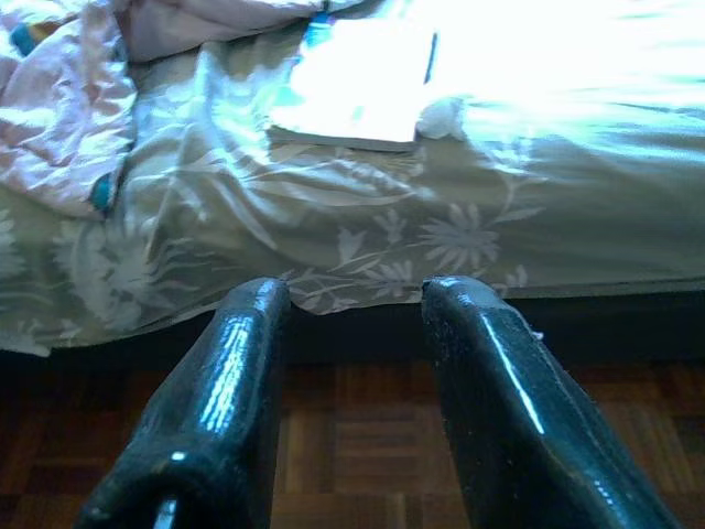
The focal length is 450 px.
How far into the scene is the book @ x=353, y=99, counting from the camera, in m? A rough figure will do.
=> Around 0.46m
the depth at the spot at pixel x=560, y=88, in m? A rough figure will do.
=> Around 0.45m
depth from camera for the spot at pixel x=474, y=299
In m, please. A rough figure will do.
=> Around 0.08m
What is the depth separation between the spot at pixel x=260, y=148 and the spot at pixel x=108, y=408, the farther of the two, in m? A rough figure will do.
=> Around 0.36m
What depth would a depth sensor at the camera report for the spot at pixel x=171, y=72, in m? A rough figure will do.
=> Around 0.53m
